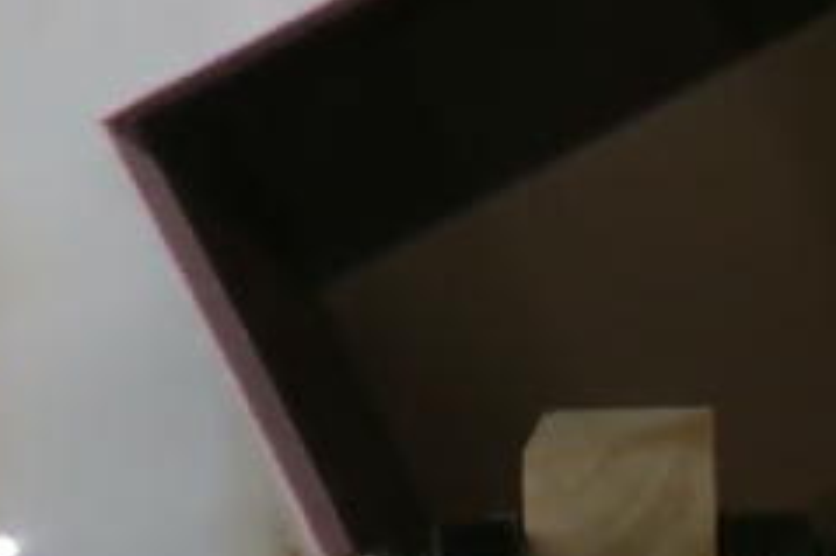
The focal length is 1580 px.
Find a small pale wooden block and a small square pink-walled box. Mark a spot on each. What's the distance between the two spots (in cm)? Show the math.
Small pale wooden block: at (620, 466), depth ≈ 14.5 cm
Small square pink-walled box: at (575, 176), depth ≈ 36.0 cm
Gap across the image ≈ 2.2 cm
Depth gap = 36.0 − 14.5 = 21.5 cm
Straight-line distance = √(gap across the image² + depth gap²) = √(2.2² + 21.5²) = 21.6 cm
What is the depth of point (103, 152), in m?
0.370
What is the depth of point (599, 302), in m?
0.360
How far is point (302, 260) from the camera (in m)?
0.363
